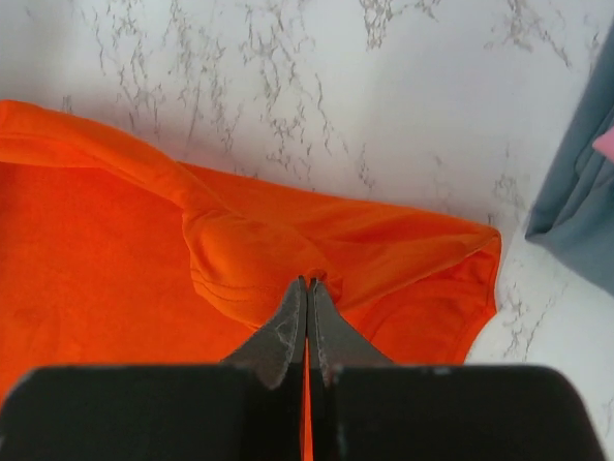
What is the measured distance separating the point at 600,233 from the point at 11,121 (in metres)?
0.442

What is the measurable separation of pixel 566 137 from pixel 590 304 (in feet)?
0.393

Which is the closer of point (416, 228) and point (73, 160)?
point (416, 228)

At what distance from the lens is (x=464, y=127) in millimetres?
304

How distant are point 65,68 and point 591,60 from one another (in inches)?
18.60

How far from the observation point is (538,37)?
0.944 feet

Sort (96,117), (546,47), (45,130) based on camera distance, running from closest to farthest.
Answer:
1. (546,47)
2. (45,130)
3. (96,117)

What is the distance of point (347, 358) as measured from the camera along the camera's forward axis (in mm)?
80

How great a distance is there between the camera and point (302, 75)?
34.2 cm

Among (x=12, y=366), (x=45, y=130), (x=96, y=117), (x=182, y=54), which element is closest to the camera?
(x=45, y=130)

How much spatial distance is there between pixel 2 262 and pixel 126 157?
0.250 meters

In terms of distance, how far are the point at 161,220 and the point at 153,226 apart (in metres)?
0.011

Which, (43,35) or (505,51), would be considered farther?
(43,35)

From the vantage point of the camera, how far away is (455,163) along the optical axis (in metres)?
0.307

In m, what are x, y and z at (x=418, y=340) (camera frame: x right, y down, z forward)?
(0.087, 0.086, 0.312)

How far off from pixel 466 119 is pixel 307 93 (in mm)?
130

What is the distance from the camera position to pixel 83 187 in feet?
1.346

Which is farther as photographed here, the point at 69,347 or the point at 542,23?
the point at 69,347

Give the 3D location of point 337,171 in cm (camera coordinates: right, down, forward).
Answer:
(2.5, -4.9, 33.5)

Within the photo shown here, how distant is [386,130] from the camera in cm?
32.2

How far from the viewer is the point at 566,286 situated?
286mm

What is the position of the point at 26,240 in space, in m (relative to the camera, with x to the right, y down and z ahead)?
(-0.301, 0.011, 0.434)

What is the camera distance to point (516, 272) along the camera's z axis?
0.296 meters
